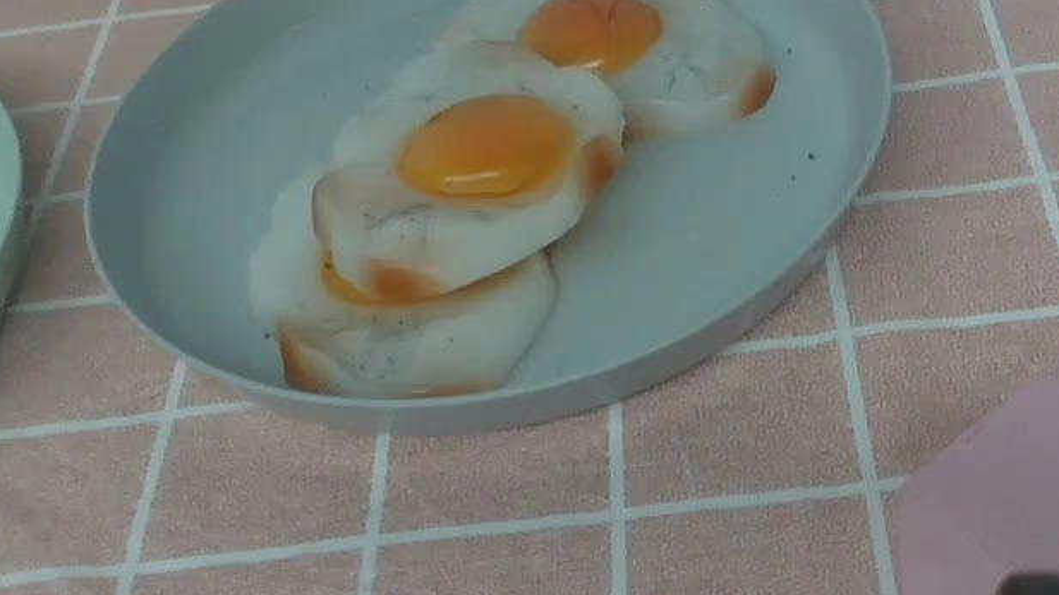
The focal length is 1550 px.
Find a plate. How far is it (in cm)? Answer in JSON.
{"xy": [704, 235], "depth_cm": 34.1}
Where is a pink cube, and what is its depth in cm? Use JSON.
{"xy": [1054, 492], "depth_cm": 23.5}
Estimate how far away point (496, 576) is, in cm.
28.8
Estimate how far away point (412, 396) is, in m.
0.314
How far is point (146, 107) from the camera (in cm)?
38.7
